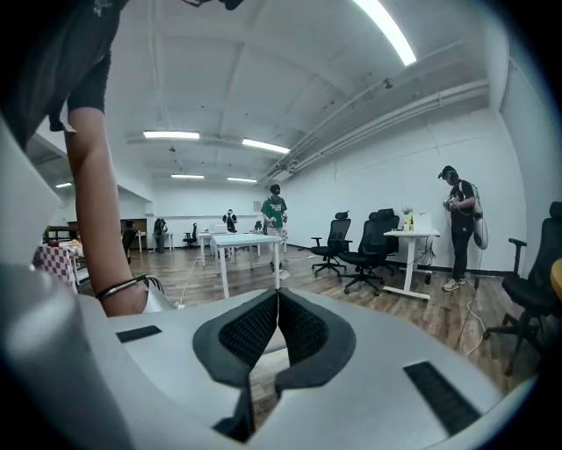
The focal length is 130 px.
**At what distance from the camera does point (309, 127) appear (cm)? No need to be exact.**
320 centimeters

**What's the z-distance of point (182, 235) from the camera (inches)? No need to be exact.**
192 inches

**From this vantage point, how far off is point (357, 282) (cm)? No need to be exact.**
170 centimeters

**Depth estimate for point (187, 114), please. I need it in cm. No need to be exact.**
230 centimeters

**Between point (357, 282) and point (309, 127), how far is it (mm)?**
3897 millimeters

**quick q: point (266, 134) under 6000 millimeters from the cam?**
Yes

